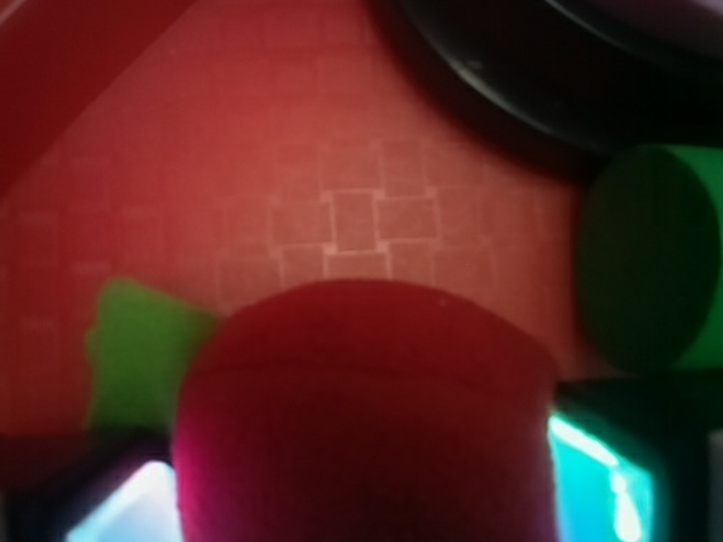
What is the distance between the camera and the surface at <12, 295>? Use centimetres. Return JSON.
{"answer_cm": 6.6}
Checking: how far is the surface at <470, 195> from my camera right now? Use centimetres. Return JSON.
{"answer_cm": 7.4}
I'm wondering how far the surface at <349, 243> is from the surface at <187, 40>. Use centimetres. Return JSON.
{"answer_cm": 4.1}
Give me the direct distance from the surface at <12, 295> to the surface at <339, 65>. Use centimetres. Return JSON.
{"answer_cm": 6.1}
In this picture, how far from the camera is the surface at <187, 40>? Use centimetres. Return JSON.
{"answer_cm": 7.3}
